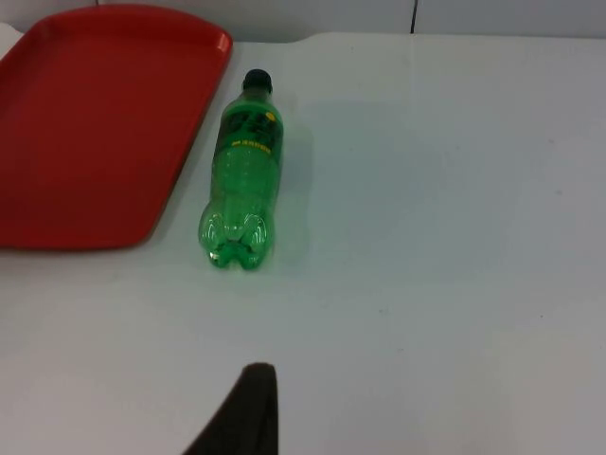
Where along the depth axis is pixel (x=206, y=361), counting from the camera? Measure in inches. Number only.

17.1

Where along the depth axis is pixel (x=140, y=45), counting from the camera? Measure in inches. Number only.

28.0

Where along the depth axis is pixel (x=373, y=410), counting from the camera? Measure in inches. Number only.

16.0

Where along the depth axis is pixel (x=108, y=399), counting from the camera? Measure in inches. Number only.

16.4

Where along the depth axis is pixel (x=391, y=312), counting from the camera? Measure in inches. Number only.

18.1

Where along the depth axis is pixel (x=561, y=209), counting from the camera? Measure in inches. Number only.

20.9

